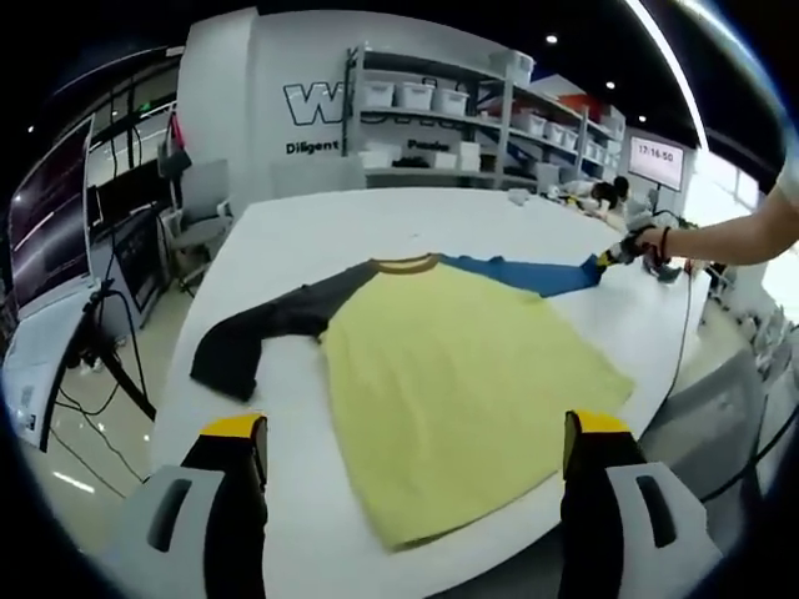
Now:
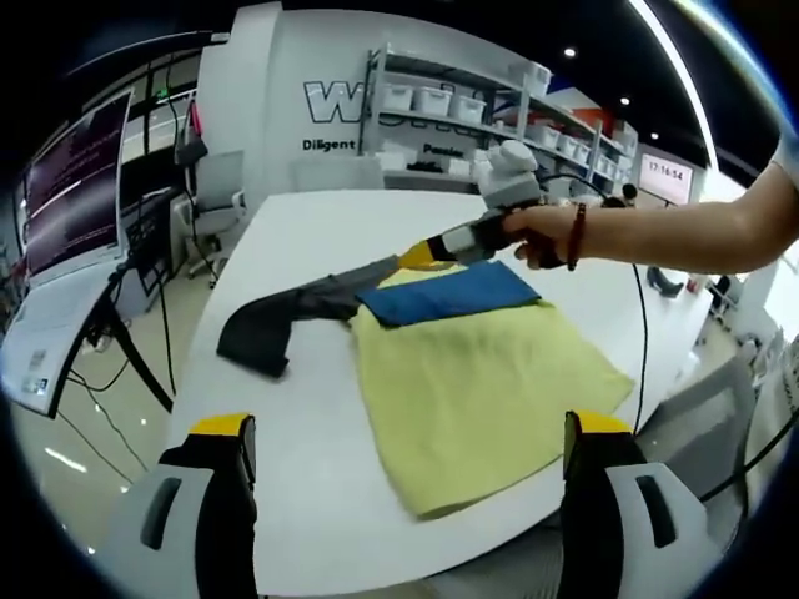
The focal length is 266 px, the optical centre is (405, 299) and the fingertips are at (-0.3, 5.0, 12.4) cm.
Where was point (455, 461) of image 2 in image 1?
[434, 486]
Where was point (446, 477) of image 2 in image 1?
[424, 504]
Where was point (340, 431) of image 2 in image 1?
[309, 456]
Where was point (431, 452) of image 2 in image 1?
[407, 477]
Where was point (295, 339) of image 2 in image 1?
[265, 359]
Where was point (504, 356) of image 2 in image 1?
[490, 364]
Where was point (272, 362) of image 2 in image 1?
[242, 385]
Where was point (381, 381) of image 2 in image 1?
[353, 400]
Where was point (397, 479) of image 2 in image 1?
[369, 508]
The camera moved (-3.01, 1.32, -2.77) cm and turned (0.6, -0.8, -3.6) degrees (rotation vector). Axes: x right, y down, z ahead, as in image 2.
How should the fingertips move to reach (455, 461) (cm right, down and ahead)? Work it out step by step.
Same point in image 1: (434, 486)
Lens distortion: too large to triangulate
Estimated depth ≈ 20.6 cm
Right of the camera ≈ 4.5 cm
Down from the camera ≈ 14.7 cm
From the fingertips = (right, down, depth) - fingertips = (4.5, 14.7, 20.6) - (-0.3, 5.0, 12.4) = (4.8, 9.7, 8.2) cm
Would closing now pinch that exact spot? no
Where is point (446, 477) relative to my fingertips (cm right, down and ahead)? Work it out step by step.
Same point in image 1: (424, 504)
Lens distortion: too large to triangulate
Estimated depth ≈ 19.2 cm
Right of the camera ≈ 3.6 cm
Down from the camera ≈ 15.5 cm
From the fingertips = (right, down, depth) - fingertips = (3.6, 15.5, 19.2) - (-0.3, 5.0, 12.4) = (3.9, 10.5, 6.8) cm
Would closing now pinch that exact spot? no
